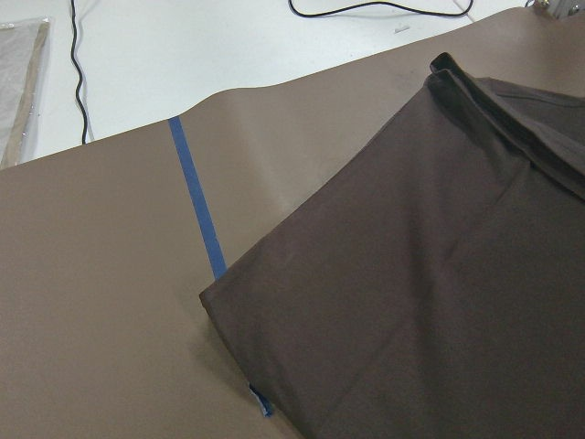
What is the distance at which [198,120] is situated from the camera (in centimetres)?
37.3

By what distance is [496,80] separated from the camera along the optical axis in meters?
0.375

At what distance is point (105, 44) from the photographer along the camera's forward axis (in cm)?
59.0

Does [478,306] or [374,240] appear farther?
[374,240]

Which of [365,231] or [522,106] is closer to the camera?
[365,231]

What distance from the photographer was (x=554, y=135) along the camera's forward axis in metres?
0.342

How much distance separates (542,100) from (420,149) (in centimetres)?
11.9

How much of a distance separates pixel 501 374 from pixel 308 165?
19.9 cm

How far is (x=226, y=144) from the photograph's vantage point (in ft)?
1.176

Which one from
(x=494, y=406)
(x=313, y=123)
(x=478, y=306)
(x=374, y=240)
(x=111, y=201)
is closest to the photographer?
(x=494, y=406)

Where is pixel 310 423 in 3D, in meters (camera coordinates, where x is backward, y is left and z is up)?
(-0.249, -0.010, -0.118)

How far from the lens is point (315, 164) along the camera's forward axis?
13.51 inches

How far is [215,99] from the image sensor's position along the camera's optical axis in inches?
15.06

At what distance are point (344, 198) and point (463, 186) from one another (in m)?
0.092

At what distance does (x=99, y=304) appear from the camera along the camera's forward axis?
0.974ft

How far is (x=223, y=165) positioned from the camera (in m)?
0.348

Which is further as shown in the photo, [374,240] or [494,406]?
[374,240]

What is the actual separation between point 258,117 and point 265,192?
78mm

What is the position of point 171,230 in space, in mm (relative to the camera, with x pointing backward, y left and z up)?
(-321, 92, -7)

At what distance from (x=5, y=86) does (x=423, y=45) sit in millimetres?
521

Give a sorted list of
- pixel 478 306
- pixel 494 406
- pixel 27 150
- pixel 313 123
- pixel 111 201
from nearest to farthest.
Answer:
1. pixel 494 406
2. pixel 478 306
3. pixel 111 201
4. pixel 313 123
5. pixel 27 150

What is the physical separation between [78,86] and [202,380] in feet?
1.488

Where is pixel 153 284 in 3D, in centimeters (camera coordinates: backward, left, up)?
(-30.1, 9.9, -4.5)
